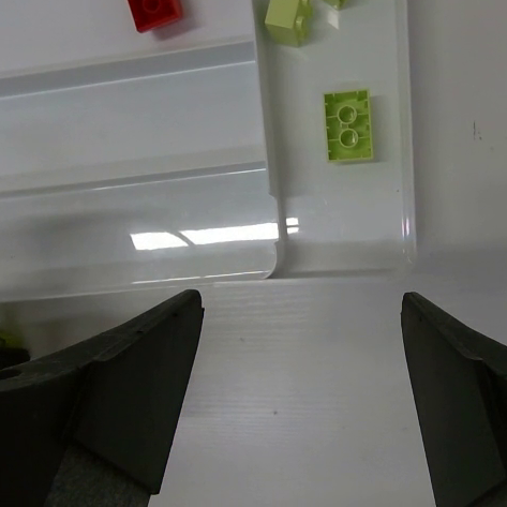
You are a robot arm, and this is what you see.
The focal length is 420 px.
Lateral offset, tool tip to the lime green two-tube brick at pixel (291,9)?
Approximately 1.2 cm left.

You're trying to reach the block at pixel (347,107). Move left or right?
It's right for the block at pixel (347,107).

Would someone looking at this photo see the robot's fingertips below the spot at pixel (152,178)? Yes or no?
Yes.

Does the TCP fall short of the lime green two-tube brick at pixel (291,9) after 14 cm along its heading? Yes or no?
Yes.

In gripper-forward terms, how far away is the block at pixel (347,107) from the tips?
The block at pixel (347,107): 17.5 cm.

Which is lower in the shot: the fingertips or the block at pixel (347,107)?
The fingertips are lower in the shot.

